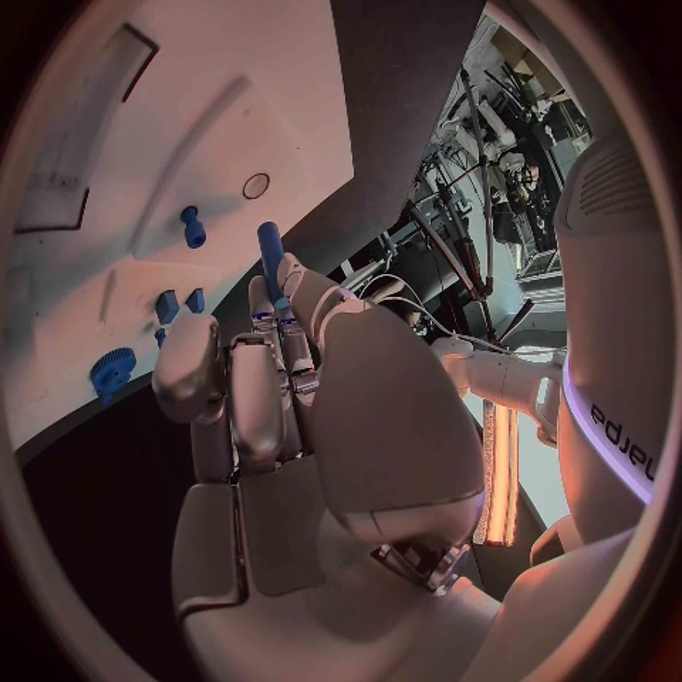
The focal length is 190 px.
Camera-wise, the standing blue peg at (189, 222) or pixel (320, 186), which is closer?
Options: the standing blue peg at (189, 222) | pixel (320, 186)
the standing blue peg at (189, 222)
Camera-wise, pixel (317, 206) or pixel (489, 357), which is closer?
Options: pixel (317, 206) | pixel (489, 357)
pixel (317, 206)
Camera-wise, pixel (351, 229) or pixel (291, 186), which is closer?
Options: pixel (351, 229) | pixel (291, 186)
pixel (291, 186)
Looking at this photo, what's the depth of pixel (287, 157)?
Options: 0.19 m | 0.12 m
0.12 m
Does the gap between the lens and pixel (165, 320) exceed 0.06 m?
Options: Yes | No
Yes
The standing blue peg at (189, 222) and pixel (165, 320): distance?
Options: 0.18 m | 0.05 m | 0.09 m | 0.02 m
0.09 m
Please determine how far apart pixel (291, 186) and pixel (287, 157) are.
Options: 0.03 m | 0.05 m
0.03 m
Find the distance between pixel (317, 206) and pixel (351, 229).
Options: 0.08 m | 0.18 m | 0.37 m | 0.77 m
0.18 m
